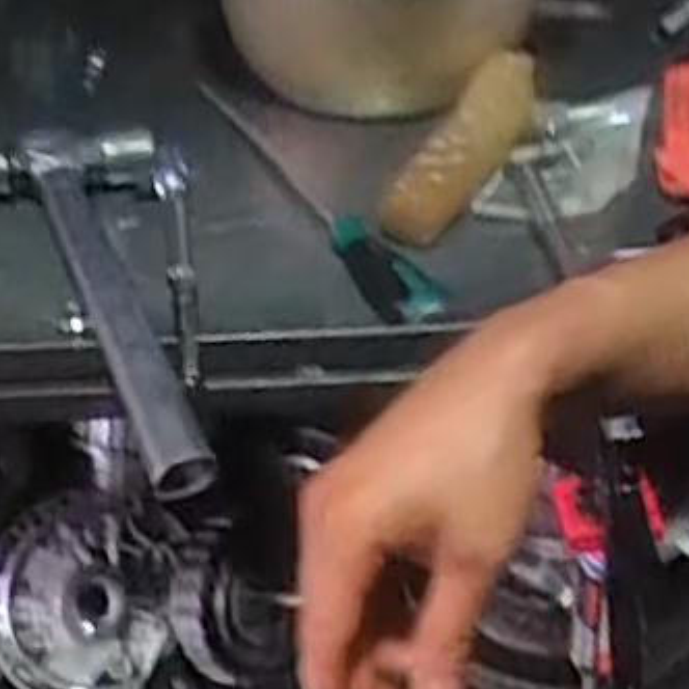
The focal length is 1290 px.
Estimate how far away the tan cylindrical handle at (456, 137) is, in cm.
97.1
